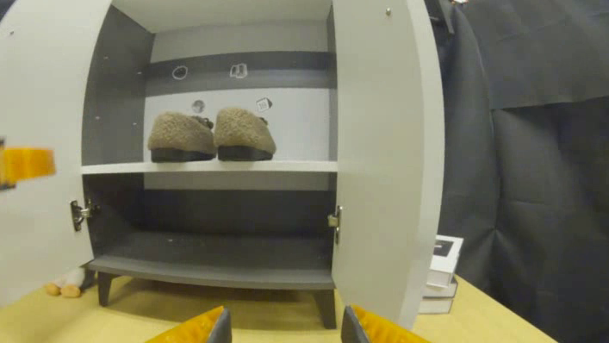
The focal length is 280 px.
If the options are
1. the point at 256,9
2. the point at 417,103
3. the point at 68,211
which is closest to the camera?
the point at 417,103

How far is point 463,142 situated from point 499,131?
189 mm

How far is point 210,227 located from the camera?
650 mm

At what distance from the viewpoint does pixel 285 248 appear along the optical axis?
0.519 m

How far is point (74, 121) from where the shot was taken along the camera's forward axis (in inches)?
14.11

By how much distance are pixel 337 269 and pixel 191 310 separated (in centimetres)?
30.3

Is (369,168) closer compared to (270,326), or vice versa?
(369,168)

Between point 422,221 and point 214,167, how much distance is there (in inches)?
12.47

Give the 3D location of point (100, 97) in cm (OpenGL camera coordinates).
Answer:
(-41.7, 19.4, -44.2)

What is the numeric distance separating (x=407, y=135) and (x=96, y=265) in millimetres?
517

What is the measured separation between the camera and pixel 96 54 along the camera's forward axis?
1.291ft

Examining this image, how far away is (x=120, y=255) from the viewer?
16.37 inches

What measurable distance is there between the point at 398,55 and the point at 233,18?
63.9 centimetres

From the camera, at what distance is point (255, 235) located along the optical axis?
0.603 metres

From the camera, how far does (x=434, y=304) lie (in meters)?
0.458

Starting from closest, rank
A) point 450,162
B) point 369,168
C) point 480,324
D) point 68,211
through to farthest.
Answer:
1. point 369,168
2. point 68,211
3. point 480,324
4. point 450,162

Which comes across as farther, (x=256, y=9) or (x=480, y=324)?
(x=256, y=9)

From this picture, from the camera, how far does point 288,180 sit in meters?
0.655

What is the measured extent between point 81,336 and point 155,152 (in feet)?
1.289

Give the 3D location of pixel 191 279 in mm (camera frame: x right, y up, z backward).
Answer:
(-171, -183, -363)

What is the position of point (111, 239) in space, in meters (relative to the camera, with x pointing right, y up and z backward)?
(-0.404, -0.149, -0.458)

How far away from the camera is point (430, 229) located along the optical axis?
15.1cm

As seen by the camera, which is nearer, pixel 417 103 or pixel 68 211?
pixel 417 103
